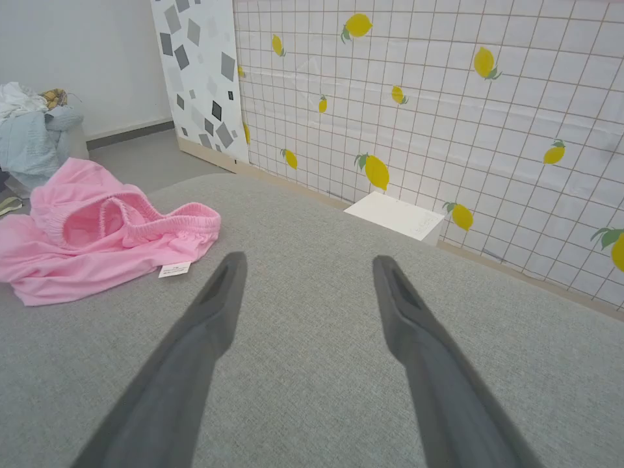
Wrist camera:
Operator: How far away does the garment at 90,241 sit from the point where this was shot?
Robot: 29.9 cm
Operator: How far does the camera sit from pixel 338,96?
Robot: 86.7 cm
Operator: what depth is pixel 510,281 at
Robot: 31.3 cm
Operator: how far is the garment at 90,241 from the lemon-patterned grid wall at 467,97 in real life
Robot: 71.9 cm
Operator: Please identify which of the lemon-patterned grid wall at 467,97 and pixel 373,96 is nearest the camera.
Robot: the lemon-patterned grid wall at 467,97
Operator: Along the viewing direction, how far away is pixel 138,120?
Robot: 171.1 cm
